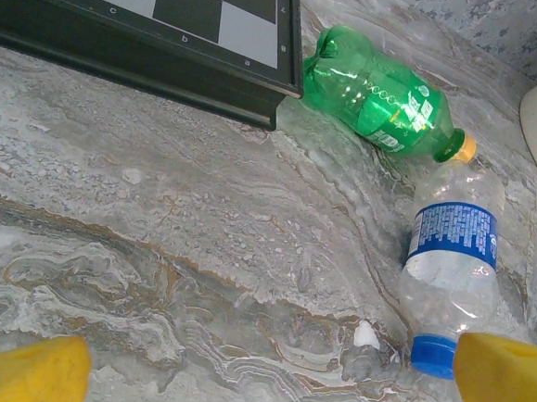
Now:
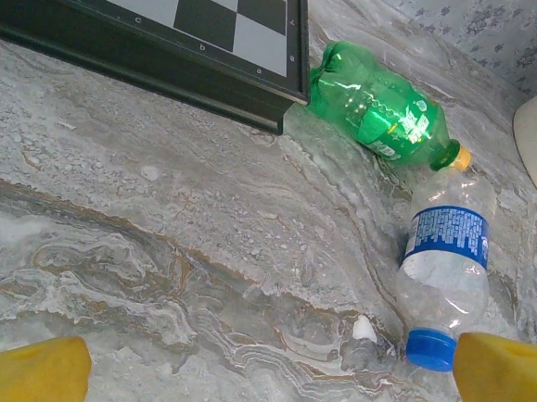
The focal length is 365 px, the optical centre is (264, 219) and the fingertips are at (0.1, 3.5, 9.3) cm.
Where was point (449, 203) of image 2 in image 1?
[454, 199]
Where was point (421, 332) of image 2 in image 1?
[426, 338]
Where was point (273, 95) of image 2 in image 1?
[263, 89]
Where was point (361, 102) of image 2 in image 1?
[359, 90]
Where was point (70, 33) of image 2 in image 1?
[39, 27]
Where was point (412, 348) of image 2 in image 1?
[417, 356]
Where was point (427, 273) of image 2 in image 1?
[432, 275]
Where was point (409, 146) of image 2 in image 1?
[412, 135]
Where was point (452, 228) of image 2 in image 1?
[458, 226]
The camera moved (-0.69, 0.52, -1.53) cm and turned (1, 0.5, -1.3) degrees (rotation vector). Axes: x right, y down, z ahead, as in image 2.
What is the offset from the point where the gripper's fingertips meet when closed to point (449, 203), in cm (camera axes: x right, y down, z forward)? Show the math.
Same point in image 1: (454, 199)
Lens distortion: small
Corrected for the turn = (454, 199) rotated by (-1, -0.5, 1.3) degrees = (450, 210)
Shift in y = 210 - 203 = 7 px, too small to triangulate
Depth: about 27.2 cm
Right of the camera = (x - centre x) * depth / focal length = (449 - 264) * 27.2 / 365 = 13.8 cm
Down from the camera = (y - centre y) * depth / focal length = (203 - 219) * 27.2 / 365 = -1.2 cm
Offset = (right, down, depth) - fingertips = (13.8, -1.2, 27.2) - (0.1, 3.5, 9.3) = (13.7, -4.7, 17.9) cm
Is that point where the fingertips would close? no
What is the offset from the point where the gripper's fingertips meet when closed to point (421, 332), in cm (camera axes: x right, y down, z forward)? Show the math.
Same point in image 1: (426, 338)
Lens distortion: small
Corrected for the turn = (426, 338) rotated by (-1, -0.5, 1.3) degrees = (420, 348)
Shift in y = 348 - 332 = 16 px
Pixels from centre = 348 - 219 = 129 px
Depth = (focal length * move down - pixels from centre * move ahead) / shift = (365 * 0.52 - 129 * (-1.53)) / 16 = (189.8 - (-197.37)) / 16 = 387.17 / 16 = 24.2 cm
Right of the camera = (x - centre x) * depth / focal length = (421 - 264) * 24.2 / 365 = 10.4 cm
Down from the camera = (y - centre y) * depth / focal length = (332 - 219) * 24.2 / 365 = 7.5 cm
Offset = (right, down, depth) - fingertips = (10.4, 7.5, 24.2) - (0.1, 3.5, 9.3) = (10.3, 4.0, 14.9) cm
Is that point where the fingertips would close? no
